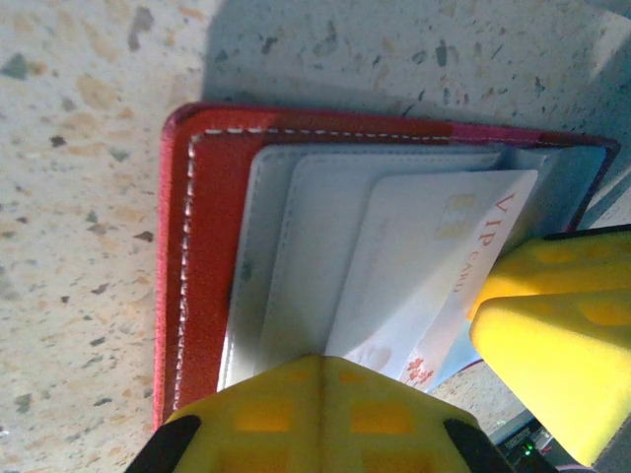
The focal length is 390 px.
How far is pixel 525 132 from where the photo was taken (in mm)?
102

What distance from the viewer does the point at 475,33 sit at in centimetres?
7.6

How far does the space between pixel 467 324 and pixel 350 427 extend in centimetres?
8.3

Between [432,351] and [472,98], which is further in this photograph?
[432,351]

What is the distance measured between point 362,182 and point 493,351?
2.74 inches

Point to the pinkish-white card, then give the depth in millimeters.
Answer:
(424, 257), 93 millimeters

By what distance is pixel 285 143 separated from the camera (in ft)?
0.203

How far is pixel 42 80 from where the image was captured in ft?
0.142

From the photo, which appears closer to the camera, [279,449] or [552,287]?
[279,449]

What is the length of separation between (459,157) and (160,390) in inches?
3.12

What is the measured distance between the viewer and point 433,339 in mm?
120

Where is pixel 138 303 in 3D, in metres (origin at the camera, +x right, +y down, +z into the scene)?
(-0.030, 0.012, 0.066)

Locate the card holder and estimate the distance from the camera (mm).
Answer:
(197, 266), 63 mm

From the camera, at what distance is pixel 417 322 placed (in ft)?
0.354

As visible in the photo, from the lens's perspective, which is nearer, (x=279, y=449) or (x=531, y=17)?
(x=279, y=449)

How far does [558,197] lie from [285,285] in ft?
0.354

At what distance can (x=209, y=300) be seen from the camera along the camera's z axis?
6.8 cm

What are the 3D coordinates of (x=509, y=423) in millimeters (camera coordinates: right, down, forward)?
(182, 176, 358)

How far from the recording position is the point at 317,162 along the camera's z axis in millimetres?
64
